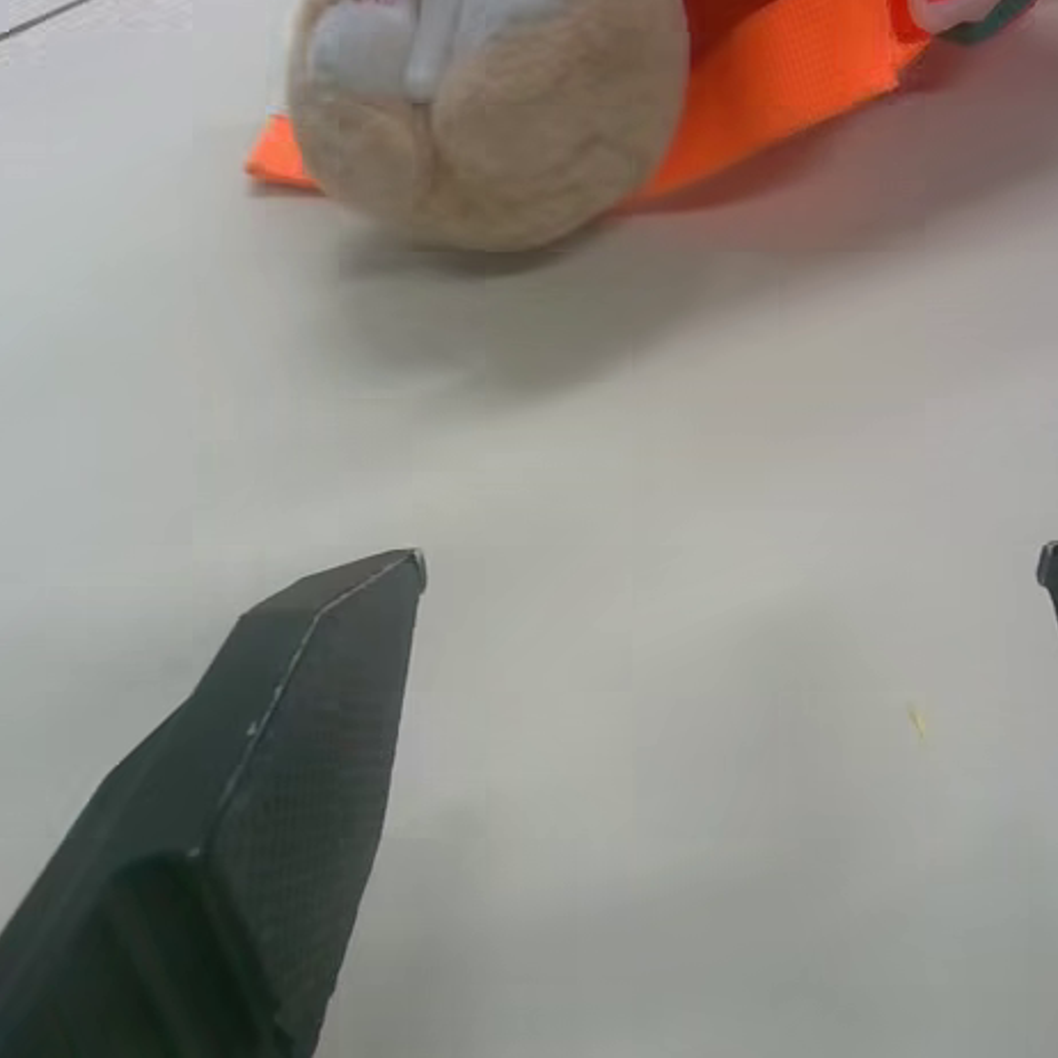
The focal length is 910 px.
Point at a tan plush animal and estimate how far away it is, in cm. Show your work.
Location: (486, 101)
Edge pixels: (289, 104), (681, 104)
Span in pixels = 681 − 289 = 392 px
True span ≈ 6.9 cm
Depth = focal length × true span ÷ span in pixels = 910 × 6.9 ÷ 392 = 16.0 cm
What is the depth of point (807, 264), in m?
0.197
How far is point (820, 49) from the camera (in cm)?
17.9
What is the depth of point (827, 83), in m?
0.182
